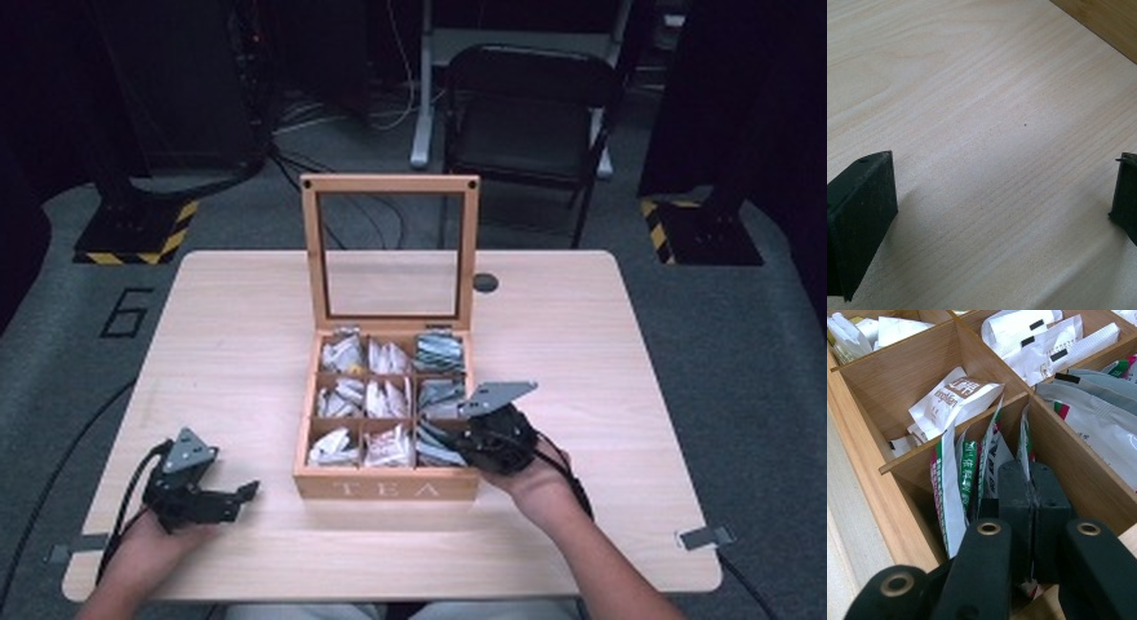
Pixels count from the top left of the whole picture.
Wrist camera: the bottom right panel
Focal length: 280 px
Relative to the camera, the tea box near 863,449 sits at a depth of 11.7 cm.
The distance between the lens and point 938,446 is 11.5 cm.
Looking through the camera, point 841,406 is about 13.0 cm away.
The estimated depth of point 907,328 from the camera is 18.6 cm.
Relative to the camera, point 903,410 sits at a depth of 18.5 cm.
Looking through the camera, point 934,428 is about 15.6 cm away.
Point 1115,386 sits 11.3 cm from the camera.
